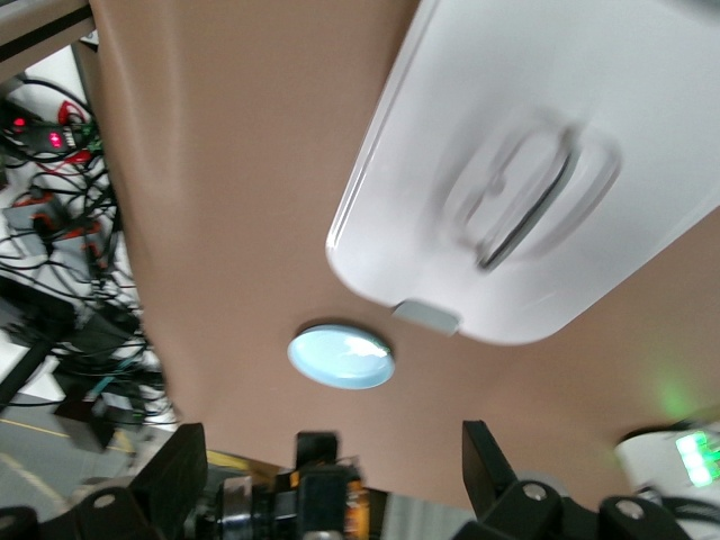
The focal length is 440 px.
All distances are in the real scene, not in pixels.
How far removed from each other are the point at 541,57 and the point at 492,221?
0.395 feet

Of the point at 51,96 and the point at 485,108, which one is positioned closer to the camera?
the point at 485,108

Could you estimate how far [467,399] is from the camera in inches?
32.31

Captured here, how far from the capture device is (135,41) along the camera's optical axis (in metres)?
0.426

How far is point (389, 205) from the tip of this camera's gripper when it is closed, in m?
0.209

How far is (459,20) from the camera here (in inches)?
9.36

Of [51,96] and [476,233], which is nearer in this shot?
[476,233]

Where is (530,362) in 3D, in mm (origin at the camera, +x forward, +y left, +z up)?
(704, -273, -148)

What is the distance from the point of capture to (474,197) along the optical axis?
0.321m

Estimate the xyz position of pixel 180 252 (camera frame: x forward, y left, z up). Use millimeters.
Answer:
(658, 276, 29)

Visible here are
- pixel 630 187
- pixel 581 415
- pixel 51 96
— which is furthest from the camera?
pixel 581 415

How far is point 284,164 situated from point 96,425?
0.913 m

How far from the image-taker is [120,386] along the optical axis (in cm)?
100.4

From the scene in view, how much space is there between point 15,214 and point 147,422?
0.710 meters

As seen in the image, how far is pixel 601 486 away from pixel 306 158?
100.4 centimetres

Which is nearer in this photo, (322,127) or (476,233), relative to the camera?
(476,233)

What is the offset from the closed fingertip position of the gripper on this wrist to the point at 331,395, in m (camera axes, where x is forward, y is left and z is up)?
(0.738, 0.054, -0.197)

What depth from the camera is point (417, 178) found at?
317mm

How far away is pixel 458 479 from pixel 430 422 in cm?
30.7

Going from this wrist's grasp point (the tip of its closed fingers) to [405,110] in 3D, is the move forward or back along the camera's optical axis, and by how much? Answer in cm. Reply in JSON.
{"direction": "forward", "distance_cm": 11.7}

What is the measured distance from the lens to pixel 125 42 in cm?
42.8

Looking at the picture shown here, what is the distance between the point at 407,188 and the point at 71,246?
0.572 meters

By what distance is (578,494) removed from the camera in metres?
1.040

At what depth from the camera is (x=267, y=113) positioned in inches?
18.40

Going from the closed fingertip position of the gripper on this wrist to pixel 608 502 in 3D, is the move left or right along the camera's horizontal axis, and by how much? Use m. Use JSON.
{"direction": "right", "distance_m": 0.067}

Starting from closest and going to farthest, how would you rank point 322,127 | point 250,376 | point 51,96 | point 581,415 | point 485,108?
point 485,108, point 322,127, point 51,96, point 581,415, point 250,376

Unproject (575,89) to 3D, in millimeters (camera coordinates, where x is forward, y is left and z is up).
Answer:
(254, -125, 107)
